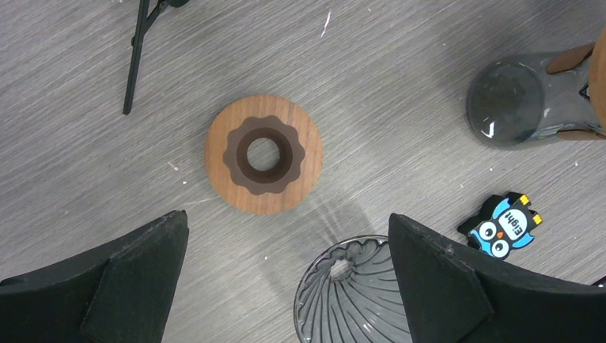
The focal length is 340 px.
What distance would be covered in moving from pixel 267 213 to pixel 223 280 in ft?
0.277

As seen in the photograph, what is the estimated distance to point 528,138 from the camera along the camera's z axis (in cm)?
30.4

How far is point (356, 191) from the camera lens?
0.328m

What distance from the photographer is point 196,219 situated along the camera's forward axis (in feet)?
1.013

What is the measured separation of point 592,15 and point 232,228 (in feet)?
1.346

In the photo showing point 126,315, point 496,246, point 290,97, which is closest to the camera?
point 126,315

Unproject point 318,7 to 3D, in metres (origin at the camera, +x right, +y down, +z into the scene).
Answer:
(0.014, -0.147, 0.308)

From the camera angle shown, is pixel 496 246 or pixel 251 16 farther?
pixel 496 246

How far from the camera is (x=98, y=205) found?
29.5 cm

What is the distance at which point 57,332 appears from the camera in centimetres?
6.5

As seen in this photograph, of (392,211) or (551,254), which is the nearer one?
(392,211)

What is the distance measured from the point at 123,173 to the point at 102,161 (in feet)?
0.067

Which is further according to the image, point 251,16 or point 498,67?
point 498,67

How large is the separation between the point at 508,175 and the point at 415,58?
152 millimetres

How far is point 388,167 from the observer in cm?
33.1

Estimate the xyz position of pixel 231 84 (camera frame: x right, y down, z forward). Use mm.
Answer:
(-64, -77, 303)

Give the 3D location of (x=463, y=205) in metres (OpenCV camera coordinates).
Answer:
(0.160, 0.034, 0.345)

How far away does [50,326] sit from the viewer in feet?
0.207

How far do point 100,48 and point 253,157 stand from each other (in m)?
0.159

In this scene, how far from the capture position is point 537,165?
0.354m

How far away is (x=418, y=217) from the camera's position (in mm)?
340

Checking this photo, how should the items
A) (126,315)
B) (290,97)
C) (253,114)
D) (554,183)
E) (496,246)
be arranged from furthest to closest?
(554,183) → (496,246) → (290,97) → (253,114) → (126,315)

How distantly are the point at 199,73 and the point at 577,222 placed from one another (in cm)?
41.2
